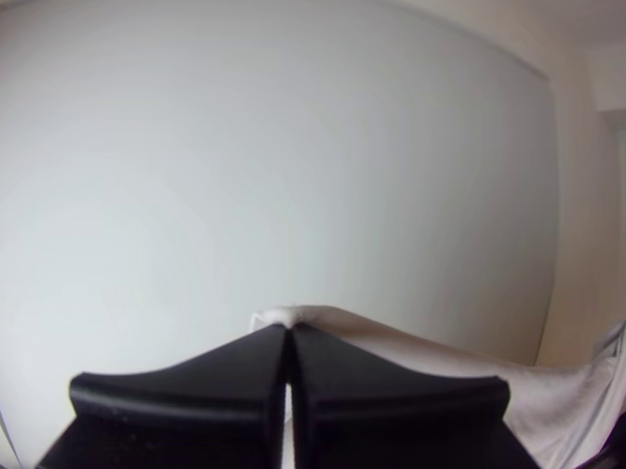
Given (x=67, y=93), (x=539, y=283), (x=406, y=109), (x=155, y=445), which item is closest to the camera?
(x=155, y=445)

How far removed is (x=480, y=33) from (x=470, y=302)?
0.826m

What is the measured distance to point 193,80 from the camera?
0.570m

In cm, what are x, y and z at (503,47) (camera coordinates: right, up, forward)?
(64.8, 62.3, 79.6)

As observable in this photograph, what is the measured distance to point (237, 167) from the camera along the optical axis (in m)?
0.610

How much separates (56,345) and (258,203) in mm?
565

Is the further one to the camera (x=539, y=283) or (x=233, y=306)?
(x=539, y=283)

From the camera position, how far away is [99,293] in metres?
0.543

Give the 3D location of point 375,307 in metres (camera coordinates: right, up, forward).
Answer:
(0.145, -0.168, 0.717)

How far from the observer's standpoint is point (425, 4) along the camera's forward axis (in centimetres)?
70.5

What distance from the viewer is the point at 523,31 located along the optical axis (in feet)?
2.721

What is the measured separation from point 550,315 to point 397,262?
2.706 ft

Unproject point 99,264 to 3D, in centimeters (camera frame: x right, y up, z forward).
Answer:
(-42.7, -5.7, 54.2)

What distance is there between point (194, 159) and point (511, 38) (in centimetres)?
110.4

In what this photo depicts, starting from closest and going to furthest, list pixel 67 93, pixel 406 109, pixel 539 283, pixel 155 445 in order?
pixel 155 445
pixel 67 93
pixel 406 109
pixel 539 283

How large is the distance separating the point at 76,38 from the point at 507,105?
1.181m

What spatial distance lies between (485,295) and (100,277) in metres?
0.980

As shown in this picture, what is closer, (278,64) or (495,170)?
(278,64)

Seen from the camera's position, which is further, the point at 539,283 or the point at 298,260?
the point at 539,283

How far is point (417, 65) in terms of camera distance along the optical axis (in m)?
0.707

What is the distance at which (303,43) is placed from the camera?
2.049 feet

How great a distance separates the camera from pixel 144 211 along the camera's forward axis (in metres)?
0.564

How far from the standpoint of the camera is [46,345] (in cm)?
50.6
